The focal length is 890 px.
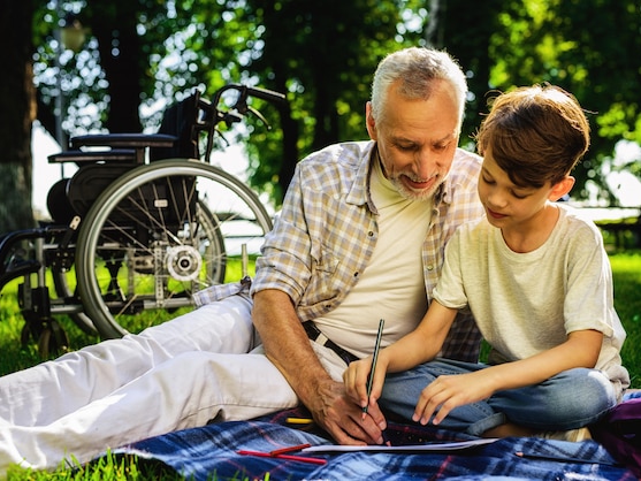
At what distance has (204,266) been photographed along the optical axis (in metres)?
4.78

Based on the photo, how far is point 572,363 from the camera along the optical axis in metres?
2.60

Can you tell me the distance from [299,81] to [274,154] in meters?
7.59

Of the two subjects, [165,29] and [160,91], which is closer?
[165,29]

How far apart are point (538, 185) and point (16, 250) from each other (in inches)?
136

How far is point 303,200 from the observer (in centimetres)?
325

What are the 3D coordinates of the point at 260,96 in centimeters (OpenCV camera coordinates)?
(-30, -73, 452)

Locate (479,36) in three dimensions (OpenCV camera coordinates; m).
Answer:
(3.07, -3.94, 17.12)

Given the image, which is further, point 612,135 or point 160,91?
point 612,135

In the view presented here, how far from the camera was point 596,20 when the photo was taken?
1828 cm

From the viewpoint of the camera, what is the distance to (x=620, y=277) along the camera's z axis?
327 inches

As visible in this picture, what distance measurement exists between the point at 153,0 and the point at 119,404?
15.1 m

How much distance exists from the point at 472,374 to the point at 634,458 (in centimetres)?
49

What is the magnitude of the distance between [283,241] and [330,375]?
1.81ft

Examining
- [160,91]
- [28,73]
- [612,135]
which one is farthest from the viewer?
[612,135]

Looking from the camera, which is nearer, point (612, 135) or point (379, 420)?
point (379, 420)

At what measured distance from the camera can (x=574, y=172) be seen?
27.7 meters

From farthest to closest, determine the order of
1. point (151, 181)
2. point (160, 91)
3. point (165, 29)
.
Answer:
point (160, 91)
point (165, 29)
point (151, 181)

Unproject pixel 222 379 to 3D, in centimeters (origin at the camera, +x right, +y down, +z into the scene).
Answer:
(-30, 43, 276)

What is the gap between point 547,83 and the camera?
2.91m

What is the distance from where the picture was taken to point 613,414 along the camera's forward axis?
2.56m

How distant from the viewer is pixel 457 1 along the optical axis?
1753 centimetres

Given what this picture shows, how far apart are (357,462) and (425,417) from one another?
0.22 meters
